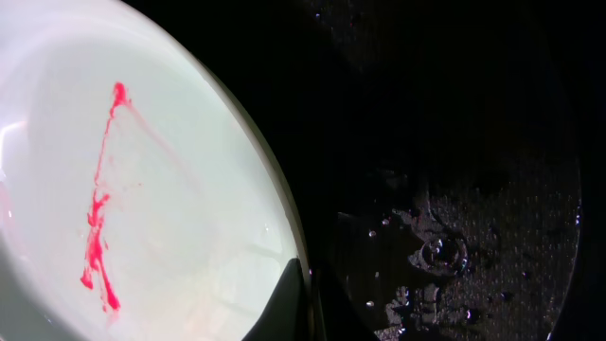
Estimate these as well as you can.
With the wet tray at <454, 142> as zero, what's the depth of the spot at <483, 319>?
A) 40 mm
B) 152 mm
C) 20 mm
D) 78 mm
Answer: C) 20 mm
which one closer to camera, the spot at <85, 306> or the plate at <142, 180>?
A) the spot at <85, 306>
B) the plate at <142, 180>
Answer: B) the plate at <142, 180>
Depth estimate for the spot at <201, 165>, please.
A) 253 mm
B) 135 mm
Answer: B) 135 mm
